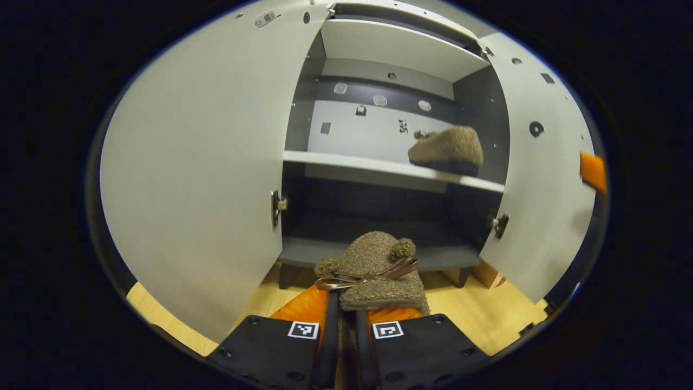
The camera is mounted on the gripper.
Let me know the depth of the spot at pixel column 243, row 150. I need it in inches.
about 5.5 inches

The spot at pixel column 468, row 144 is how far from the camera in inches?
about 7.9 inches

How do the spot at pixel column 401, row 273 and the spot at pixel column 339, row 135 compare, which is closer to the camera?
the spot at pixel column 401, row 273

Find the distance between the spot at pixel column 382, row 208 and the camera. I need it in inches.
about 21.4 inches

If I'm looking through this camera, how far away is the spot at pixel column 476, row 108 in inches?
about 13.5 inches

